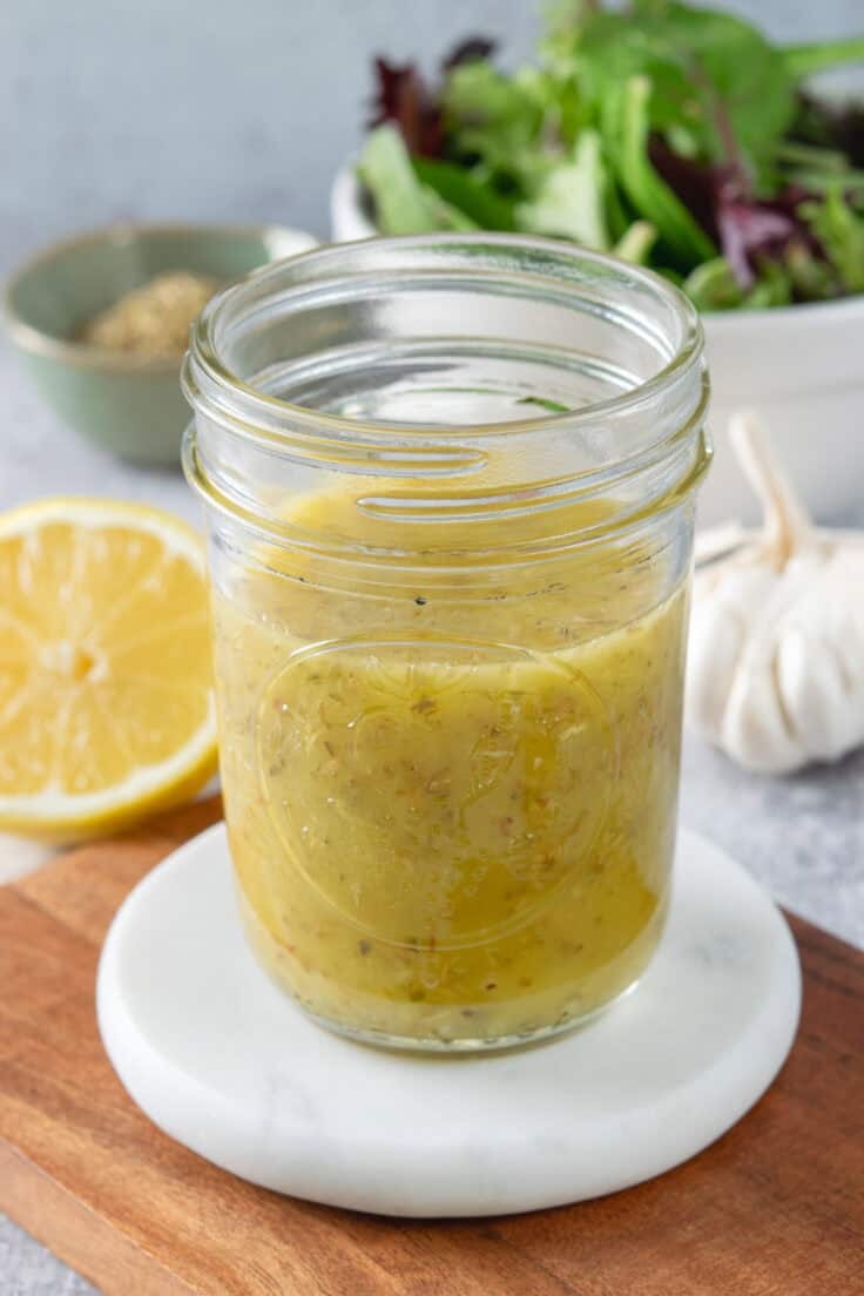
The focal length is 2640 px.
Operator: From where this photo was taken, how far away is pixel (468,410)?
Robot: approximately 16.0 inches
Operator: Give me the depth of the glass mason jar.
Robot: approximately 13.7 inches
Operator: Compute the norm of the vector from the white marble coaster at (445,1105) to the mason jar rim at (322,423).
Robot: approximately 4.0 inches
Operator: Estimate the camera's range to the white marble coaster.
Robot: approximately 14.8 inches
Operator: In this photo, does the mason jar rim lie less than 6 inches from the point the shot was taken from?
Robot: no
Operator: In this image, which is closer: pixel (816,985) or pixel (416,810)?
Robot: pixel (416,810)
Operator: What distance separates pixel (599,587) from the camera?
Robot: approximately 14.1 inches
